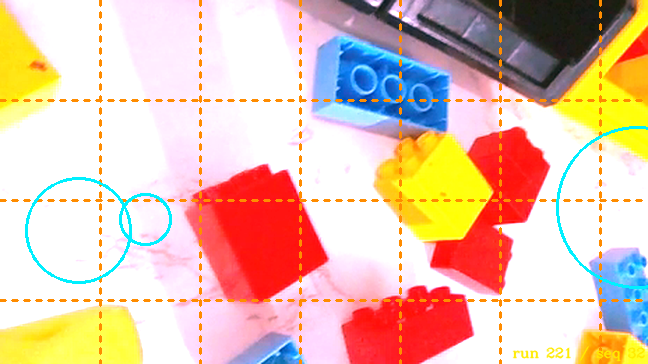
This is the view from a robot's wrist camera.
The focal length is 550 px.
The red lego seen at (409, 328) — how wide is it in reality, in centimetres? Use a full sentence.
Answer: To fit around the red lego seen at (409, 328), the fingers should spread 3.3 cm.
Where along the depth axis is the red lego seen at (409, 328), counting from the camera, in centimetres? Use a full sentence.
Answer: The red lego seen at (409, 328) sits 22.3 cm from the camera.
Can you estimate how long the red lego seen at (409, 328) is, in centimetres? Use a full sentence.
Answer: The true length of the red lego seen at (409, 328), not its pixel size, is 5.7 cm.
